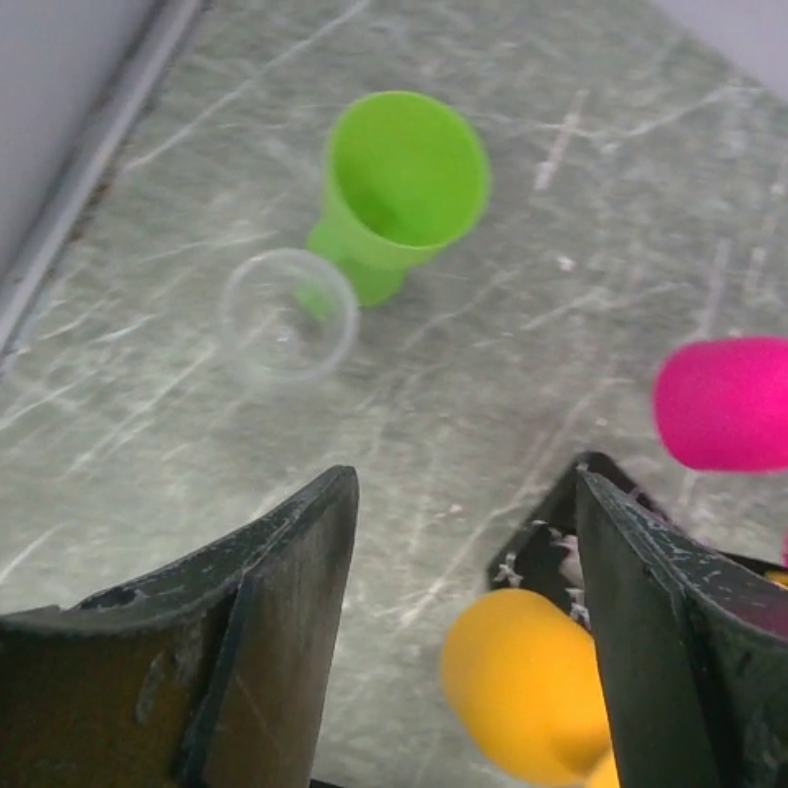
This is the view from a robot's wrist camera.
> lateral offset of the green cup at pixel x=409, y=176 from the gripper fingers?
left 1.6 inches
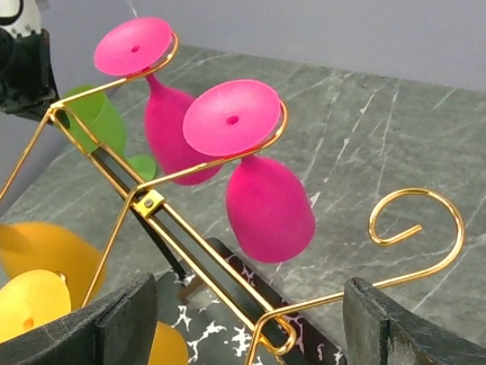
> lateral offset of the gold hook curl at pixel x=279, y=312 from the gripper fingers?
right 0.4 inches
